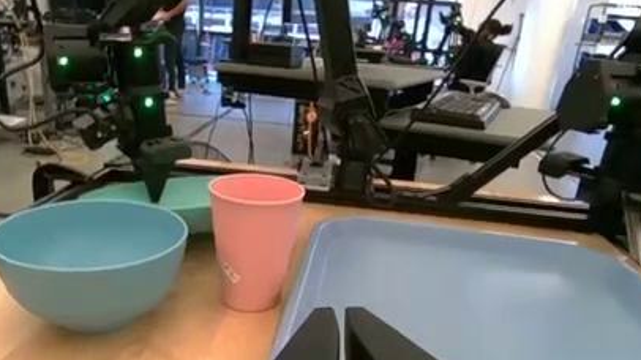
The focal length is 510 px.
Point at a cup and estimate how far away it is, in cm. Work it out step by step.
Location: (258, 281)
Edge pixels: (257, 174), (257, 311)
Apparent size = 311 − 174 = 137 px
True size ≈ 12.6 cm
Depth = focal length × true size / apparent size = 510 × 12.6 / 137 = 46.9 cm
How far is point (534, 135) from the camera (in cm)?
73.9
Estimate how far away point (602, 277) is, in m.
0.595
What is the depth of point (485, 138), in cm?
110.0
